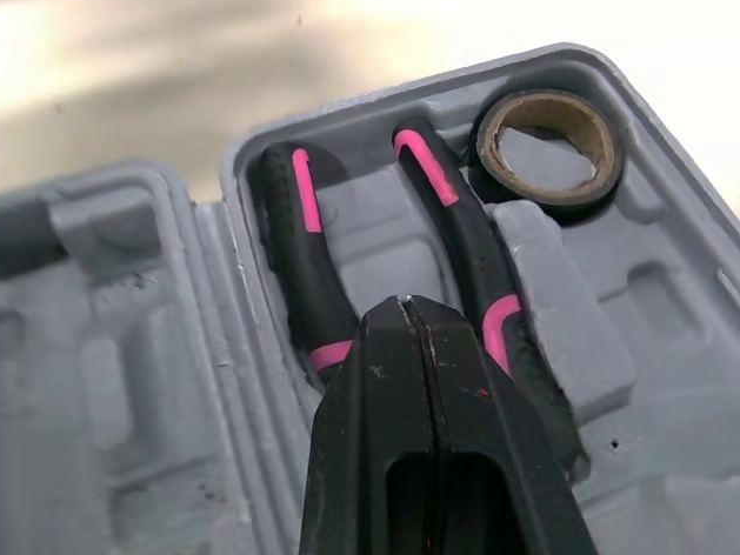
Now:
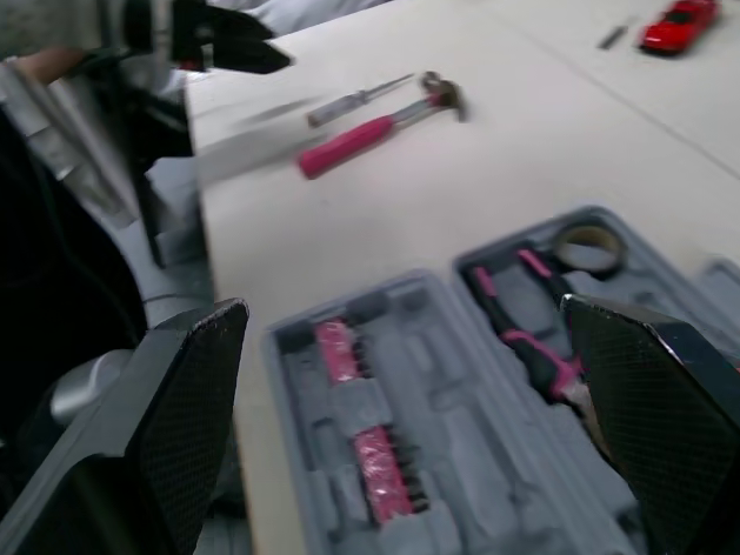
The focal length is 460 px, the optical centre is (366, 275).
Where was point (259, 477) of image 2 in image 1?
out of view
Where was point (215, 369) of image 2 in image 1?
on the gripper
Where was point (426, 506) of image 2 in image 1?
out of view
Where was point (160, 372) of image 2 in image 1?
on the gripper
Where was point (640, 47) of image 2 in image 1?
out of view
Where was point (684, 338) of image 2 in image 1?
on the gripper
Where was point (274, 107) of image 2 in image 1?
out of view
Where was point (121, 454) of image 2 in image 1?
on the gripper
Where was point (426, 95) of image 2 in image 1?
out of view
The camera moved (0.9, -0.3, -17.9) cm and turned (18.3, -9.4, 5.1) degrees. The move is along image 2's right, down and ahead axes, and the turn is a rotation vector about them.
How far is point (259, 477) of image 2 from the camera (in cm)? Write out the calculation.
Match in image 1: out of view, so can't triangulate
Depth by eye ≈ 25.4 cm
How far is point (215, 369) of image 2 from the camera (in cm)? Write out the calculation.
Match in image 1: it moves with the camera, so can't triangulate
Depth by eye ≈ 8.0 cm
